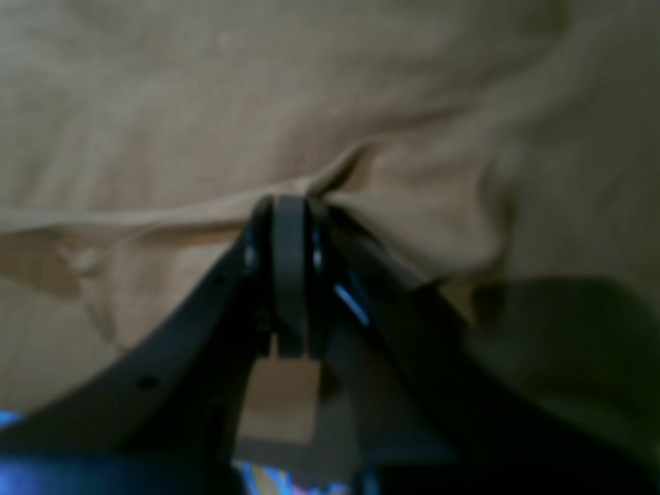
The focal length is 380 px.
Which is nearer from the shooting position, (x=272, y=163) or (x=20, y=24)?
(x=272, y=163)

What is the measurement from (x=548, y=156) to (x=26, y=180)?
0.845 feet

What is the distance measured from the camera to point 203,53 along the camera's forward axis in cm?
18.8

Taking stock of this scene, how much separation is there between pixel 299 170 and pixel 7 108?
190 millimetres

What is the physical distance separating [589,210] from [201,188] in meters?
0.157

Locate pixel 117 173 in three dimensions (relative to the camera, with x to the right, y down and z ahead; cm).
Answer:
(-11.2, -3.9, 18.9)

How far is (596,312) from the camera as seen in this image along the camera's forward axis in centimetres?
13.2

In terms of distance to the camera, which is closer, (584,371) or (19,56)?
(584,371)

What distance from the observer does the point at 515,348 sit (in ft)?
0.441

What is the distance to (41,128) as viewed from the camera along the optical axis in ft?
0.662

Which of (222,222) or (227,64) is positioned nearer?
(222,222)

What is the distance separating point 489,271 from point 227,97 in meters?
0.142

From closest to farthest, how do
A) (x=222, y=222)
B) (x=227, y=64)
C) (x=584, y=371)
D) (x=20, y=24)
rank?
(x=584, y=371) < (x=222, y=222) < (x=227, y=64) < (x=20, y=24)

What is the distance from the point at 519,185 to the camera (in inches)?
5.41

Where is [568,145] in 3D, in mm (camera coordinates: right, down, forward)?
(83, -36, 139)

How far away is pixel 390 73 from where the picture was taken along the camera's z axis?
166 mm

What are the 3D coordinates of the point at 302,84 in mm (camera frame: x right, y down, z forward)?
(-14, -76, 176)

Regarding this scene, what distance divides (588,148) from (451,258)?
61 mm

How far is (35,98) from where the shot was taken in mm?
205

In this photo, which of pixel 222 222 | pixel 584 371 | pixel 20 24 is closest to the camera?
pixel 584 371

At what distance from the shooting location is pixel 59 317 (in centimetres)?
17.4

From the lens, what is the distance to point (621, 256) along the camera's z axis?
0.435 feet
